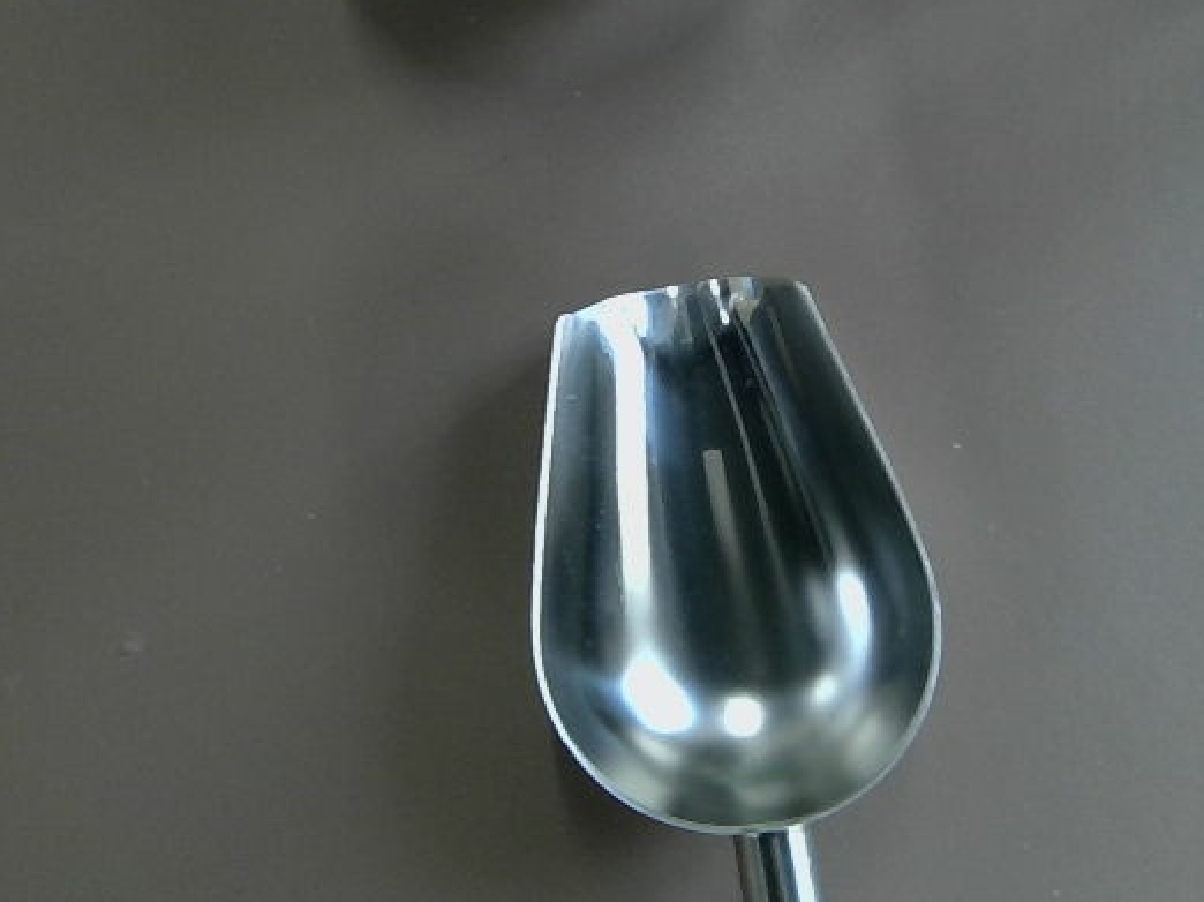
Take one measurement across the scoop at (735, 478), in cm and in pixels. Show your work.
True span: about 14.2 cm
Edges: (735, 277), (735, 836)
Span in pixels = 836 - 277 = 559 px
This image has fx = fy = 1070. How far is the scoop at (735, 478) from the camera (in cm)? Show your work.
Depth = focal length * true span / span in pixels = 1070 * 14.2 / 559 = 27.2 cm
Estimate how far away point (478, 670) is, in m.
0.296
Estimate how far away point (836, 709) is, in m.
0.264
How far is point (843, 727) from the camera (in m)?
0.262
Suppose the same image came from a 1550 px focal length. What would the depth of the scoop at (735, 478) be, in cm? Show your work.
Depth = focal length * true span / span in pixels = 1550 * 14.2 / 559 = 39.4 cm
